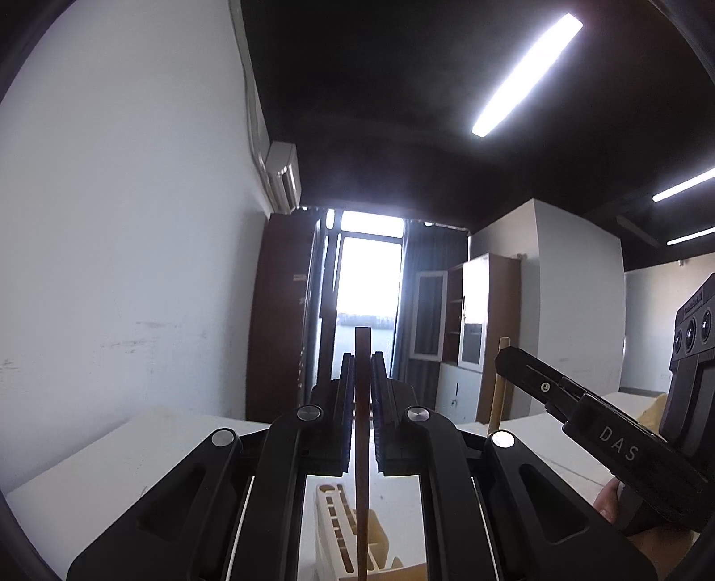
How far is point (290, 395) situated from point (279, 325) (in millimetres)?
572

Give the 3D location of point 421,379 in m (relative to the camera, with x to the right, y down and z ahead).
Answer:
(0.696, 0.952, 3.012)

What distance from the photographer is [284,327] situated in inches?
82.57

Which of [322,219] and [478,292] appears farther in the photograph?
[322,219]

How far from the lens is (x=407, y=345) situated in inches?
120.67

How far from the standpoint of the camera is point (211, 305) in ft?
4.243

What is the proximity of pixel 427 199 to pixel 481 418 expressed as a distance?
233.6cm

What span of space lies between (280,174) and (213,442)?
82.48 inches

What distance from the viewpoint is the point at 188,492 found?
4.7 cm

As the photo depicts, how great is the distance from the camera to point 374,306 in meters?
3.276

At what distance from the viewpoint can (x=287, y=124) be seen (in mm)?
2011

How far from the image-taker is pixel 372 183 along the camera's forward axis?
9.056ft

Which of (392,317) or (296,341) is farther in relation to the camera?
(392,317)

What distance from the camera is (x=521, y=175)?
2235mm

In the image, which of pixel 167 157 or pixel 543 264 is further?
pixel 543 264

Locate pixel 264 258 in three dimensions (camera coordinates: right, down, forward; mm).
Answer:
(-780, -312, 2128)

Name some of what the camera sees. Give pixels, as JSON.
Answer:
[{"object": "slotted wooden utensil holder", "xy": [344, 527]}]

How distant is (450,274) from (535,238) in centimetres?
107.6
